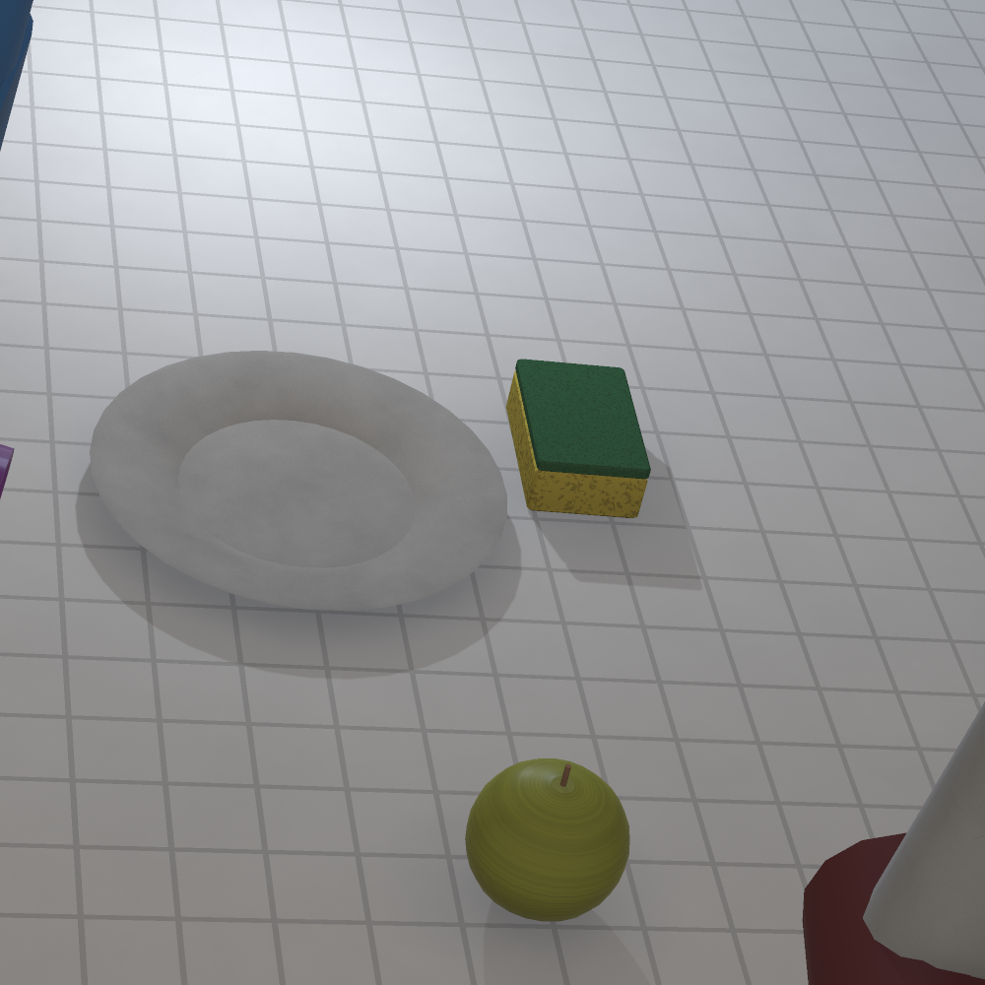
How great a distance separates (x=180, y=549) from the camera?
4.268ft

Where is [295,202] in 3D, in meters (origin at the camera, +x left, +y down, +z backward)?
(0.108, -0.158, -1.576)

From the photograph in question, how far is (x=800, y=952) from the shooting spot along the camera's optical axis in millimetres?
1190

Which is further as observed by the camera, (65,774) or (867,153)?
(867,153)

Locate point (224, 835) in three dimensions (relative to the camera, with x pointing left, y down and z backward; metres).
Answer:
(0.109, 0.140, -1.180)

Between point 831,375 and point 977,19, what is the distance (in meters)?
0.48

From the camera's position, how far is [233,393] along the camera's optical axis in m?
1.41

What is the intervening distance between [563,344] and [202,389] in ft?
0.70

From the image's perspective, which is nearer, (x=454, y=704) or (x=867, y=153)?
(x=454, y=704)

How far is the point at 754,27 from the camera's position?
1.85 m

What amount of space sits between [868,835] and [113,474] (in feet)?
1.25

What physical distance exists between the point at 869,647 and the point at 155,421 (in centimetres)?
35.4

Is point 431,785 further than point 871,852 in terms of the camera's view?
Yes

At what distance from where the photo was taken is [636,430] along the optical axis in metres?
1.41

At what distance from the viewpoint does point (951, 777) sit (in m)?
0.89

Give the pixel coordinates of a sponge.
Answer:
(577,439)

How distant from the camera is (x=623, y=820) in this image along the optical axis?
1.16 metres

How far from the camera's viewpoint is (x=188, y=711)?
4.052 ft
